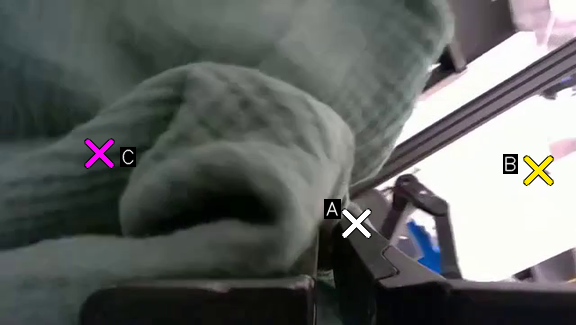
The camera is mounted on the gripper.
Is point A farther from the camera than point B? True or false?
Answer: false
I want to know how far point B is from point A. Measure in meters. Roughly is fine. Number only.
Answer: 3.4
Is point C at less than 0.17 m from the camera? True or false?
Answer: true
